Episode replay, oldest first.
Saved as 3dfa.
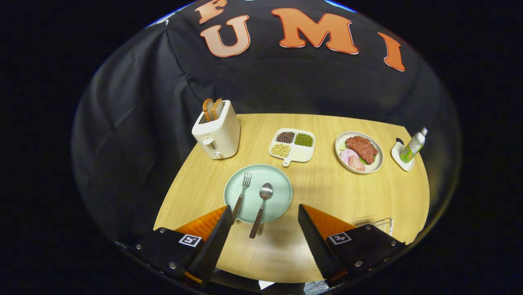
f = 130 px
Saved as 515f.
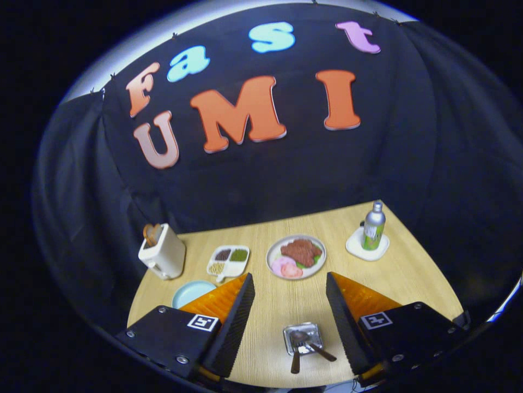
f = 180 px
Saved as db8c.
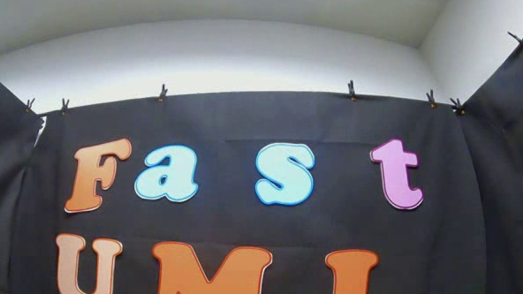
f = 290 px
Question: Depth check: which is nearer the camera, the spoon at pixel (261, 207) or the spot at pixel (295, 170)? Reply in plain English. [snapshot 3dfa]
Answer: The spoon at pixel (261, 207) is closer.

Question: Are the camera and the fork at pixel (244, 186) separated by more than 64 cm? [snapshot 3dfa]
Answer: no

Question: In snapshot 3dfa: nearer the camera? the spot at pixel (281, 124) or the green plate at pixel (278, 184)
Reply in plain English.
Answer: The green plate at pixel (278, 184) is nearer the lens.

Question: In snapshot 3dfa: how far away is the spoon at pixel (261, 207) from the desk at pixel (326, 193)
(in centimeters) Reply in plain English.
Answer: 20 cm

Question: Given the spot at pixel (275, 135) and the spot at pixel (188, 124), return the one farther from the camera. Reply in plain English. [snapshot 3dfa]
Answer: Farther: the spot at pixel (188, 124)

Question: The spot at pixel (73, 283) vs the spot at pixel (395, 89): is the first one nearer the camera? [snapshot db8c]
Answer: yes

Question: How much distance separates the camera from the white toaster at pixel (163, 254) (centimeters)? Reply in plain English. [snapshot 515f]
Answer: I'd say 56 cm.

